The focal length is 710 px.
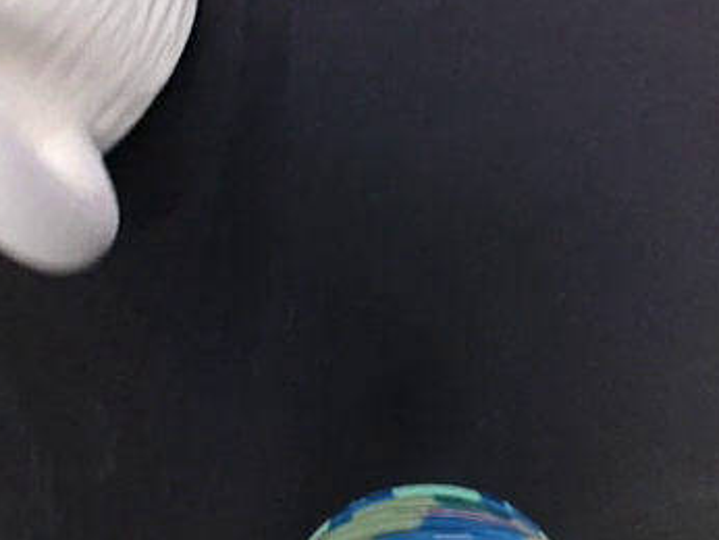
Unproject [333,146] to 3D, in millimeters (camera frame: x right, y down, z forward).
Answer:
(-6, -28, 161)

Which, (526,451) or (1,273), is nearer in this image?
(526,451)

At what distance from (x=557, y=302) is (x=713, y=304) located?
0.034m

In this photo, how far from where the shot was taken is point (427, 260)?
150mm

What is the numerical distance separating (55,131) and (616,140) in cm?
12.4

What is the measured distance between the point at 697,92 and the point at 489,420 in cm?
9.1

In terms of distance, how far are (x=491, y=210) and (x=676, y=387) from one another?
0.180 ft

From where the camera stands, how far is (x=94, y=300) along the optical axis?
16.0 centimetres

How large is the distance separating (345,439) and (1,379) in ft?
0.288

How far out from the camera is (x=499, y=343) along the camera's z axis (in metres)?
0.143

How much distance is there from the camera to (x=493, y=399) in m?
0.140

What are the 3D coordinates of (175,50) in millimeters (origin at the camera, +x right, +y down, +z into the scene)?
(-47, -54, 168)

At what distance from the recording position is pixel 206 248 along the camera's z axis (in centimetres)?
15.9

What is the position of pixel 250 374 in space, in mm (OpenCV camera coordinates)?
(-23, 22, 150)

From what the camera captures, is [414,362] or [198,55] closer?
[414,362]

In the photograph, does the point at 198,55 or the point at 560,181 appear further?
the point at 198,55

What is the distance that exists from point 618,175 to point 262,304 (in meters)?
0.083

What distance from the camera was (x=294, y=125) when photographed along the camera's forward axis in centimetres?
16.4

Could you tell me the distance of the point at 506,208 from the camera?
15.1 cm

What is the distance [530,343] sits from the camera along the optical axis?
0.466ft

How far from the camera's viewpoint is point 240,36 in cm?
17.4
